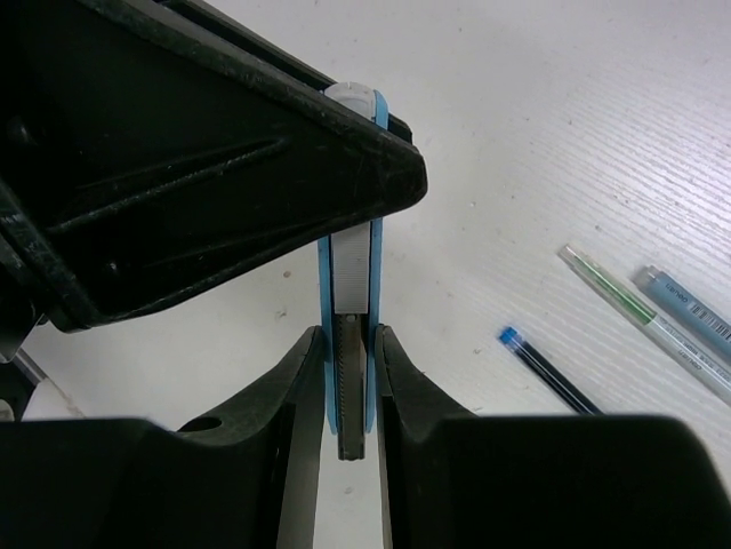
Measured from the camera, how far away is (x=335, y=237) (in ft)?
0.423

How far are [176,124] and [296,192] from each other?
2.6 cm

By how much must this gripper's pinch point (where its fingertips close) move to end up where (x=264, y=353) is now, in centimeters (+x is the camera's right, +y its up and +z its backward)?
(-6.4, -3.2, -15.5)

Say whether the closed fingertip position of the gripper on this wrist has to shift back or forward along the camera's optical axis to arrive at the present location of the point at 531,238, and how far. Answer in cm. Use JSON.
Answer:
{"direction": "forward", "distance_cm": 9.2}

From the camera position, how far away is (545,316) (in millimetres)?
239

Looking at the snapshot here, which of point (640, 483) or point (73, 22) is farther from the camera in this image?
point (73, 22)

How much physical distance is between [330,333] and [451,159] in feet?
0.501

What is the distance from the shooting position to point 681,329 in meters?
0.218

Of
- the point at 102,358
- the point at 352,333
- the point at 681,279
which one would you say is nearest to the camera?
the point at 352,333

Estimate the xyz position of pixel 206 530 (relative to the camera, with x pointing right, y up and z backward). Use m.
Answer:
(-0.016, -0.025, -0.045)

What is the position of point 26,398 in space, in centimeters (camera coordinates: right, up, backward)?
(-29.5, -10.4, -38.6)

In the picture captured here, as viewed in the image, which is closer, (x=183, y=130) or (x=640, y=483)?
(x=640, y=483)

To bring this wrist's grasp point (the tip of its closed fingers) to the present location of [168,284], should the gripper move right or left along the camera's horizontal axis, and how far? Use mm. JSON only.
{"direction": "left", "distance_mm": 37}

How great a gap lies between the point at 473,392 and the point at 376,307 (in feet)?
0.451

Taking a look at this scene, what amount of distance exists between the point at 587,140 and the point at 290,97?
195 mm

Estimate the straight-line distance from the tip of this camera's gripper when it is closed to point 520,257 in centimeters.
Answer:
13.2

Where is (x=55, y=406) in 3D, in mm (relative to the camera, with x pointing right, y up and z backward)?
(-266, -109, -379)

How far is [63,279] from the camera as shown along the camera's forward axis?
84 mm

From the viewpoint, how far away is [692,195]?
0.214m

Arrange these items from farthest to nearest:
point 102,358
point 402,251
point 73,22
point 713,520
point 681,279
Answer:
point 102,358, point 402,251, point 681,279, point 73,22, point 713,520

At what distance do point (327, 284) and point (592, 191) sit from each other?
164 millimetres

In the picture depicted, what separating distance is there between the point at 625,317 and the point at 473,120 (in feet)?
0.429

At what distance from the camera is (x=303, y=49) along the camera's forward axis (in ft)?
0.939

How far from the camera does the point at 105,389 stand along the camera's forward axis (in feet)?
1.178

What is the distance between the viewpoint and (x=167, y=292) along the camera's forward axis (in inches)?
3.73

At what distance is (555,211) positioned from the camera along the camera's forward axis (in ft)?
0.774

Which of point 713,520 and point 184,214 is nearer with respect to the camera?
point 713,520
